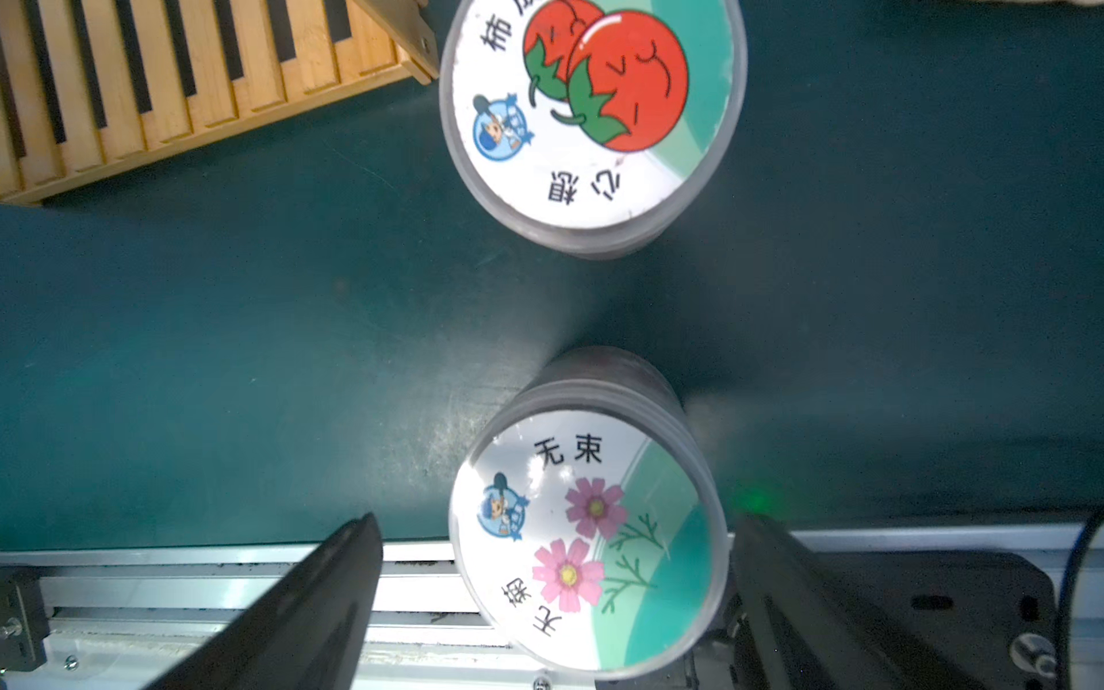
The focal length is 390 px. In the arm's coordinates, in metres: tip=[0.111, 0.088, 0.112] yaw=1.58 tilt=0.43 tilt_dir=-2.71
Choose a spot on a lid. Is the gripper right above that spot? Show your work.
Lid: at (592, 94)
Spot straight below the gripper: (567, 503)
Error right in the picture ≈ 0.005 m
Error up in the picture ≈ 0.109 m
Picture right, in the arm's axes = (cos(yaw), sin(yaw)) = (cos(1.58), sin(1.58)) = (-0.009, 1.000)
Picture up, in the arm's axes = (-sin(yaw), cos(yaw)) = (-1.000, -0.009)
Move = error right · picture right + error up · picture up = 0.005 · (-0.009, 1.000) + 0.109 · (-1.000, -0.009) = (-0.109, 0.004) m
Goal = tip + move = (0.111, 0.088) + (-0.109, 0.004) = (0.002, 0.092) m
Length of the move = √((-0.109)² + 0.004²) = 0.109 m
Lined up (within 0.02 m)? 0.109 ≥ 0.02, so no
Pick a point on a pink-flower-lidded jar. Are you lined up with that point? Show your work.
Pink-flower-lidded jar: at (588, 533)
Spot straight below the gripper: (567, 503)
Error right in the picture ≈ 0.007 m
Error up in the picture ≈ -0.008 m
Picture right, in the arm's axes = (cos(yaw), sin(yaw)) = (cos(1.58), sin(1.58)) = (-0.009, 1.000)
Picture up, in the arm's axes = (-sin(yaw), cos(yaw)) = (-1.000, -0.009)
Move = error right · picture right + error up · picture up = 0.007 · (-0.009, 1.000) + (-0.008) · (-1.000, -0.009) = (0.008, 0.007) m
Goal = tip + move = (0.111, 0.088) + (0.008, 0.007) = (0.119, 0.095) m
Length of the move = √(0.008² + 0.007²) = 0.011 m
Lined up (within 0.02 m)? 0.011 < 0.02, so yes
